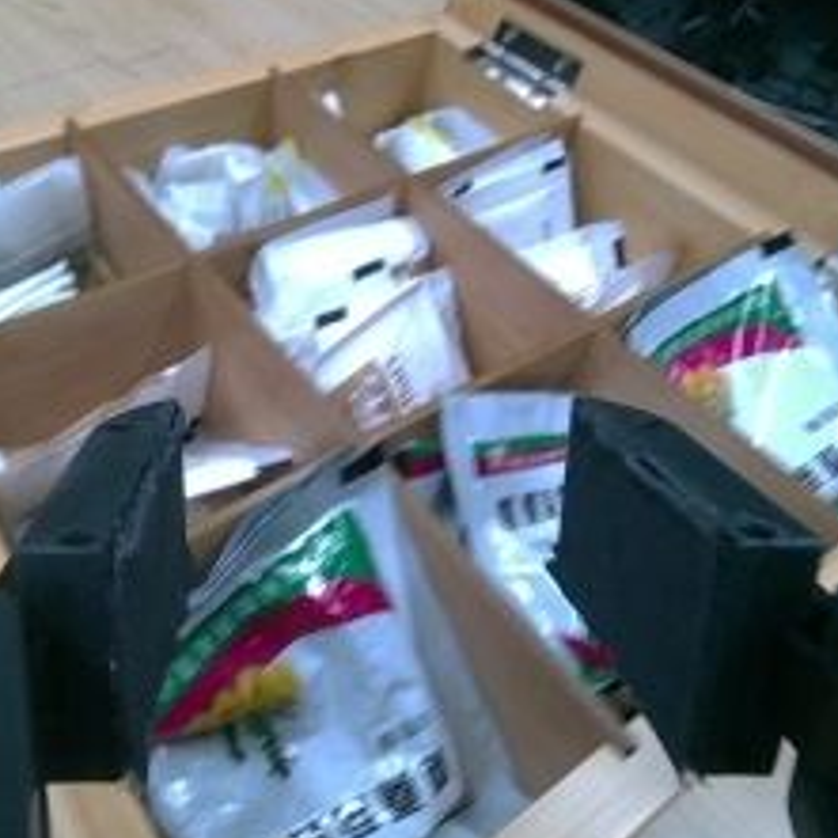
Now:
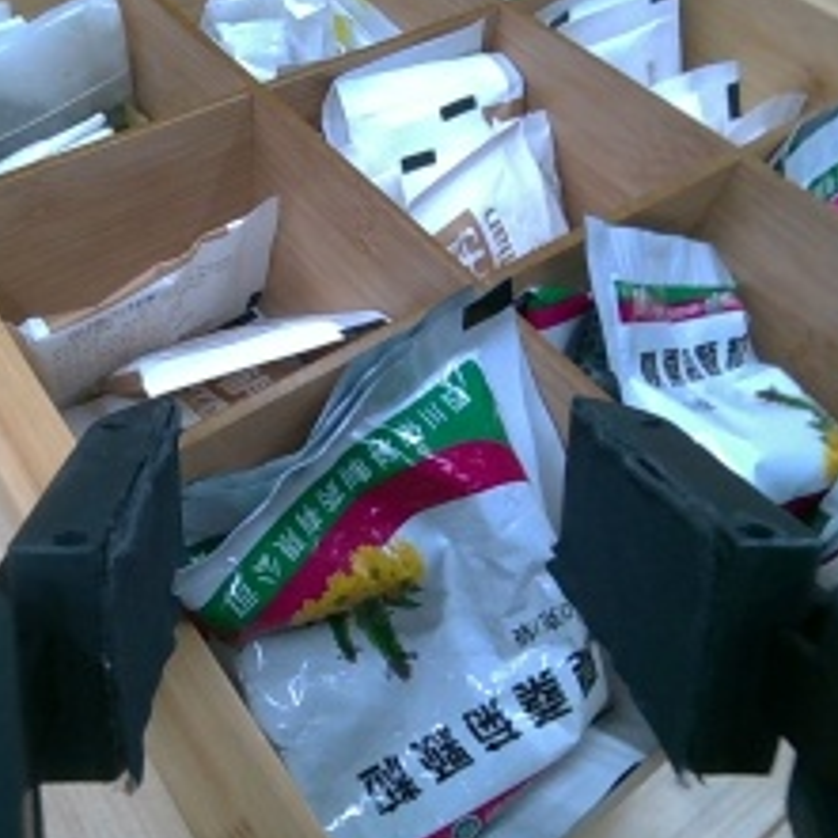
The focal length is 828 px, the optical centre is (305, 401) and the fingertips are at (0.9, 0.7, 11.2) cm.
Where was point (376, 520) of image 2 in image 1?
[260, 646]
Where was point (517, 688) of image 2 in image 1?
[379, 787]
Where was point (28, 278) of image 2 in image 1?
out of view
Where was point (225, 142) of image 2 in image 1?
[166, 299]
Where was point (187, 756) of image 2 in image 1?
out of view
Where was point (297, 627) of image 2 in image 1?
[189, 735]
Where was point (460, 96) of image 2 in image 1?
[370, 259]
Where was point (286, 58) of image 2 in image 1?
[227, 215]
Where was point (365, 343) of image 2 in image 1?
[261, 494]
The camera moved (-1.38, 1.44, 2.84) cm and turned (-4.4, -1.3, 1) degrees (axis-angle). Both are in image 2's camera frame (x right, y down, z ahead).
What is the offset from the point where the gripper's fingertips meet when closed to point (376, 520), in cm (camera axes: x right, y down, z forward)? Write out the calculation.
Same point in image 1: (260, 646)
Lens distortion: small
Without the rotation = (260, 646) rotated by (4.4, 1.3, -1) degrees = (283, 579)
Disparity in x = 283 - 376 = -93 px
Pixels from centre = 283 - 305 = -22 px
Depth = (focal length * move right - pixels from centre * move ahead) / disparity = (828 * (-1.38) - (-22) * 2.84) / (-93) = (-1142.64 - (-62.48)) / (-93) = -1080.16 / (-93) = 11.6 cm
Right of the camera = (x - centre x) * depth / focal length = (376 - 305) * 11.6 / 828 = 1.0 cm
Down from the camera = (y - centre y) * depth / focal length = (520 - 401) * 11.6 / 828 = 1.7 cm
From the fingertips = (right, down, depth) - fingertips = (1.0, 1.7, 11.6) - (0.9, 0.7, 11.2) = (0.1, 1.0, 0.4) cm
Would the fingertips close on that exact spot? maybe
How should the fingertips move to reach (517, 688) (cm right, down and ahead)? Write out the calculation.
Same point in image 1: (379, 787)
Lens distortion: small
Without the rotation = (379, 787) rotated by (4.4, 1.3, -1) degrees = (401, 711)
Disparity in x = 401 - 517 = -116 px
Pixels from centre = 401 - 305 = 96 px
Depth = (focal length * move right - pixels from centre * move ahead) / disparity = (828 * (-1.38) - 96 * 2.84) / (-116) = (-1142.64 - 272.64) / (-116) = -1415.28 / (-116) = 12.2 cm
Right of the camera = (x - centre x) * depth / focal length = (517 - 305) * 12.2 / 828 = 3.1 cm
Down from the camera = (y - centre y) * depth / focal length = (688 - 401) * 12.2 / 828 = 4.2 cm
From the fingertips = (right, down, depth) - fingertips = (3.1, 4.2, 12.2) - (0.9, 0.7, 11.2) = (2.2, 3.5, 1.0) cm
Would the fingertips close on that exact spot? no
